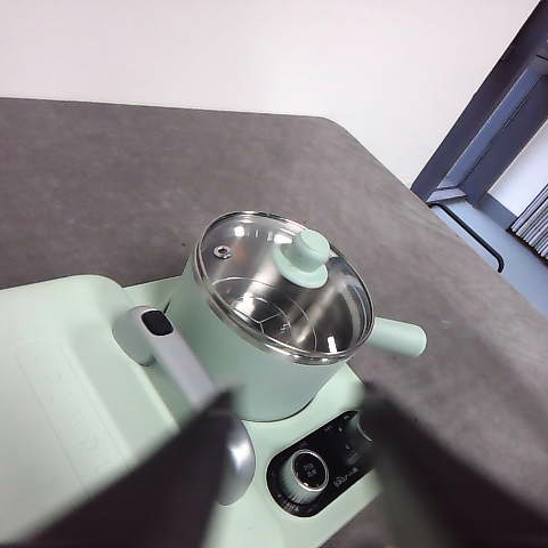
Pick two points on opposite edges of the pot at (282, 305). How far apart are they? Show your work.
Actual size ~ 15.7 cm
Edge pixels: (220, 218), (332, 375)
Size in pixels = sqrt((332 - 220)**2 + (375 - 218)**2) = 193 px
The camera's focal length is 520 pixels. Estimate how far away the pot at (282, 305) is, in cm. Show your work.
Distance from the camera = focal length * actual size / size in pixels = 520 * 15.7 / 193 = 42.3 cm
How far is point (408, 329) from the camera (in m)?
0.49
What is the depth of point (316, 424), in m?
0.44
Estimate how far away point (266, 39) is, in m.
0.86
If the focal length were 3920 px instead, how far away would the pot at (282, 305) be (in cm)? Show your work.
Distance from the camera = focal length * actual size / size in pixels = 3920 * 15.7 / 193 = 318.9 cm
